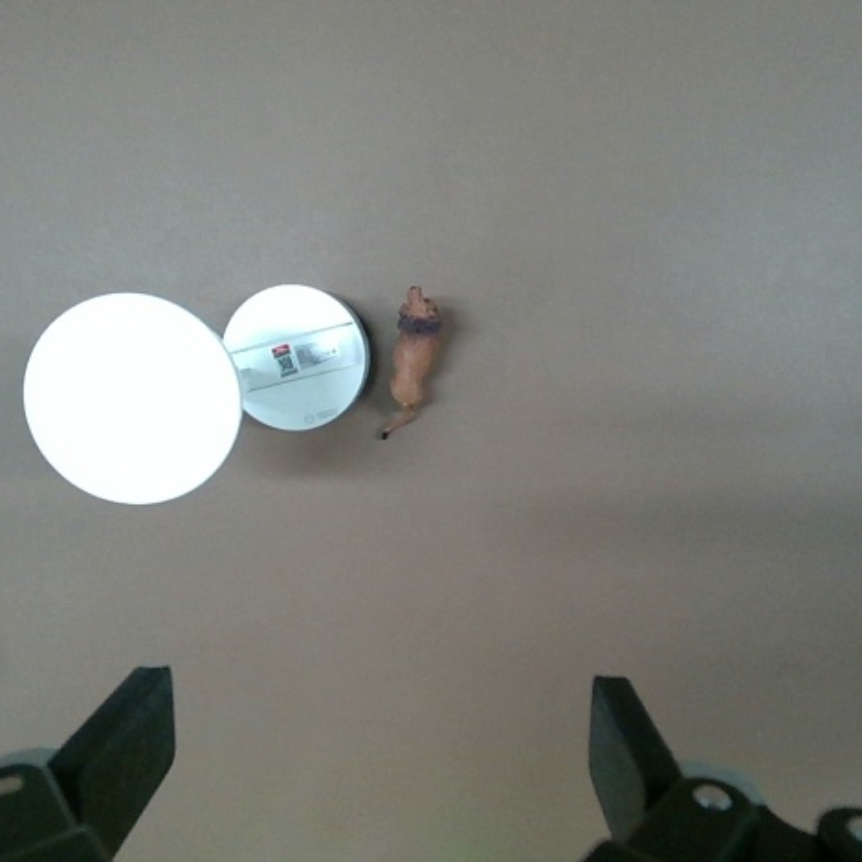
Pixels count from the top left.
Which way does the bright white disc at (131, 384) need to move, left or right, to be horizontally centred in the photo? right
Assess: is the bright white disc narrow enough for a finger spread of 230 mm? Yes.
